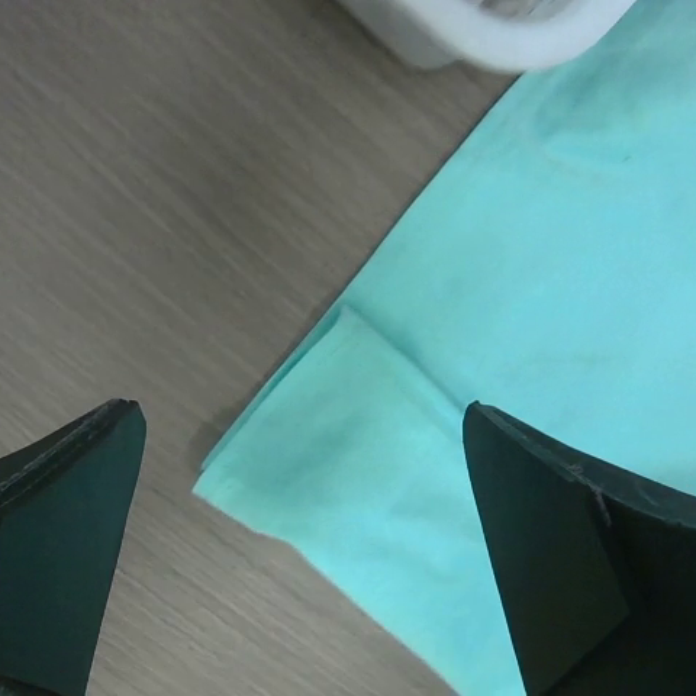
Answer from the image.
- lateral move to align with the teal cloth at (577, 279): 135 millimetres to the right
- the teal cloth axial distance ahead of gripper: 126 millimetres
